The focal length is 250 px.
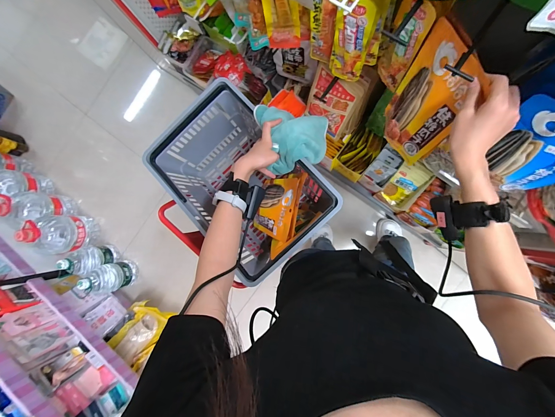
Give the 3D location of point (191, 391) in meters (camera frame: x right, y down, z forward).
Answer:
(-0.086, 0.182, 0.251)

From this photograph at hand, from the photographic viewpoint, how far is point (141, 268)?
1.659m

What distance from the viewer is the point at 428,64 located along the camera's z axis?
1.435ft

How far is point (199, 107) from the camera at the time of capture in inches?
24.33

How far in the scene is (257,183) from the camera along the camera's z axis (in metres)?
0.782

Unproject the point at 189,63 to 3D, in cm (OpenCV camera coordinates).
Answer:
(-43.2, -70.8, 123.9)

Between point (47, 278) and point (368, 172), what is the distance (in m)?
1.765

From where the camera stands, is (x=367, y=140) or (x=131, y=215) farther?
(x=131, y=215)

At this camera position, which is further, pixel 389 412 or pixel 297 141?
pixel 297 141

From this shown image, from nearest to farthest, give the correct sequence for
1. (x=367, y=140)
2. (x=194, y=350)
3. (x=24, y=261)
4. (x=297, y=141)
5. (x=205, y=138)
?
(x=194, y=350) < (x=297, y=141) < (x=205, y=138) < (x=367, y=140) < (x=24, y=261)

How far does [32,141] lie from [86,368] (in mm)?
1873

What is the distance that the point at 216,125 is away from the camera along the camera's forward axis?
0.706 meters

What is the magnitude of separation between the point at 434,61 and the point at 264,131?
1.054 ft

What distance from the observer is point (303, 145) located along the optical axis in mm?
556

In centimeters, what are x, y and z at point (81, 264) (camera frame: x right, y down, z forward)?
(-120.6, 34.3, 155.5)

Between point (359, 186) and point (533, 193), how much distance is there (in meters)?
0.603

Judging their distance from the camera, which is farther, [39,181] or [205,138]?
[39,181]

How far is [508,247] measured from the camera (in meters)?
0.332

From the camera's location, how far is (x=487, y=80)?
0.344m

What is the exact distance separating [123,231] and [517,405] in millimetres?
1923

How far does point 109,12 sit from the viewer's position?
4.373 ft

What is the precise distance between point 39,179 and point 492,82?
7.920 feet

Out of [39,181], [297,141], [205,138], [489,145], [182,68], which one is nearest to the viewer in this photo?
[489,145]
